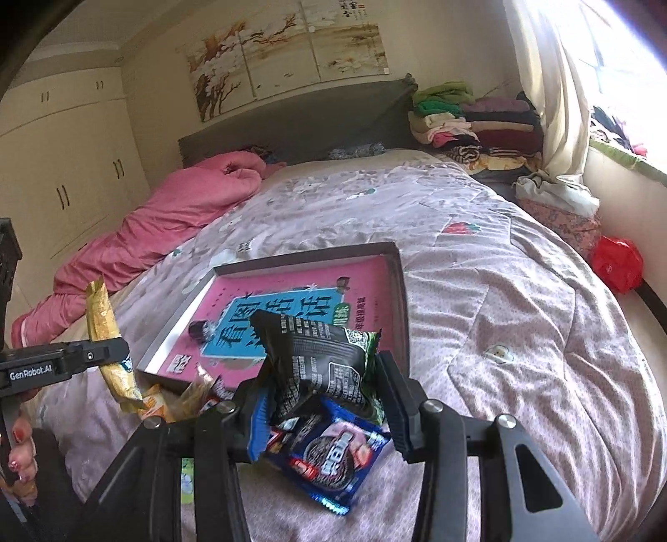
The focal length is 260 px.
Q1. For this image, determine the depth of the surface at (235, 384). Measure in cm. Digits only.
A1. 23.1

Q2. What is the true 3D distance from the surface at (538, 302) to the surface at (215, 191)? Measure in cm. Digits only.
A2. 93.5

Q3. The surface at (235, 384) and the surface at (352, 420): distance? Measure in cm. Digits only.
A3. 13.2

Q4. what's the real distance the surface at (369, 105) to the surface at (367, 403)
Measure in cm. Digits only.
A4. 211.1

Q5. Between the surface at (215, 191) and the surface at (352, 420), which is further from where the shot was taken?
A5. surface at (215, 191)

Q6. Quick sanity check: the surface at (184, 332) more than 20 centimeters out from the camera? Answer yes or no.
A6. yes

